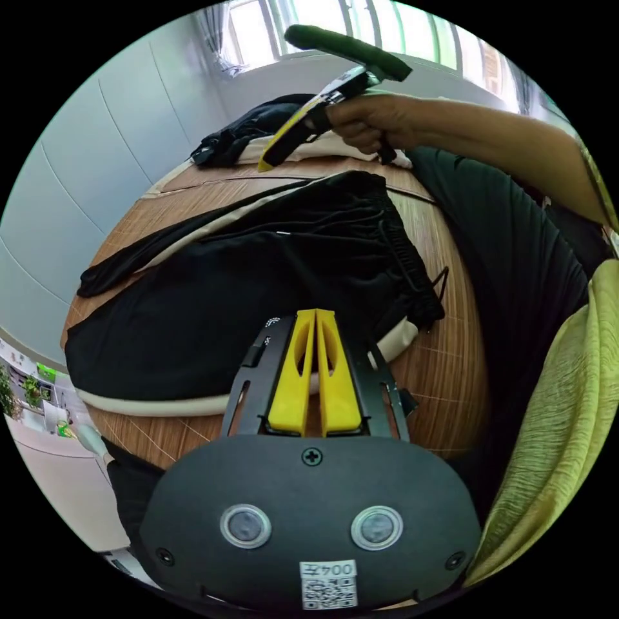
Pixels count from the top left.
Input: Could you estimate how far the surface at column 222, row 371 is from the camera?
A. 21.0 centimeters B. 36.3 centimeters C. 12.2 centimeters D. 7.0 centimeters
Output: A
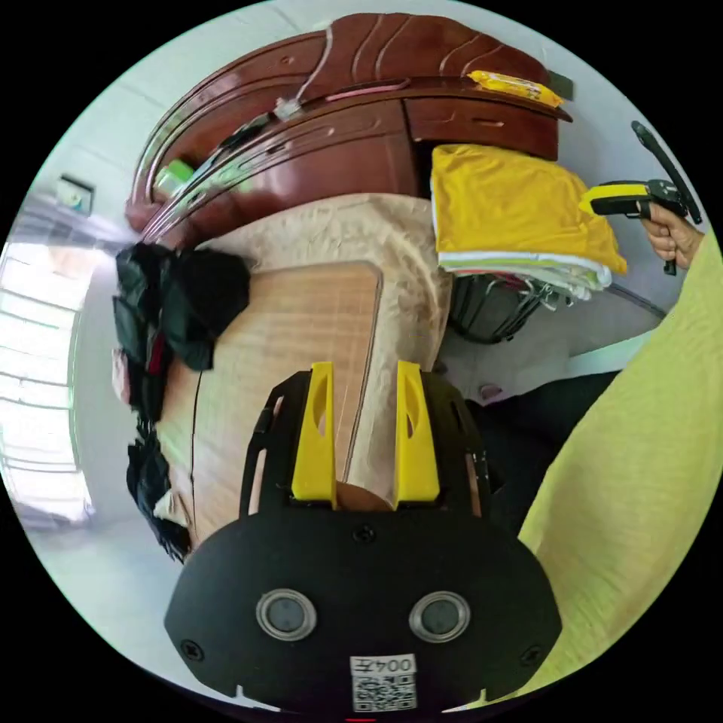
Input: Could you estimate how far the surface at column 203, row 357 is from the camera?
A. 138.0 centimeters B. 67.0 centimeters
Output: B
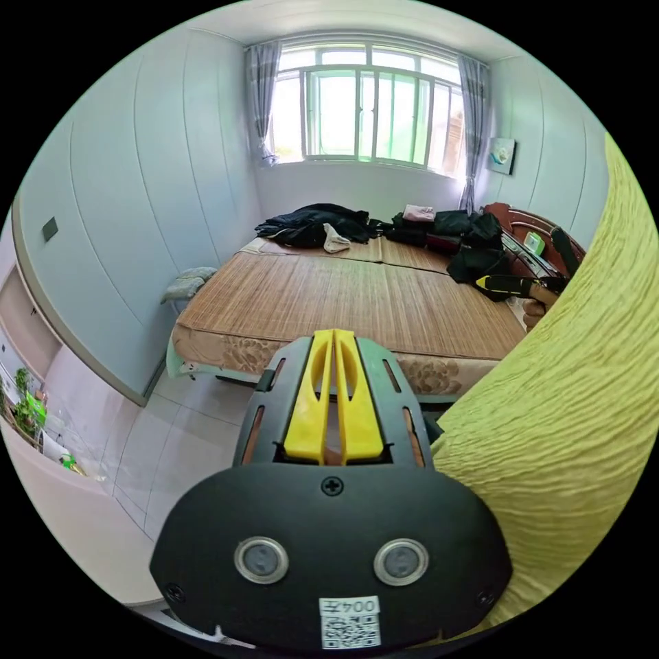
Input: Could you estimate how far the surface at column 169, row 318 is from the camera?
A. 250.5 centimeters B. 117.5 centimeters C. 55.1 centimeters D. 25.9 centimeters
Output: B
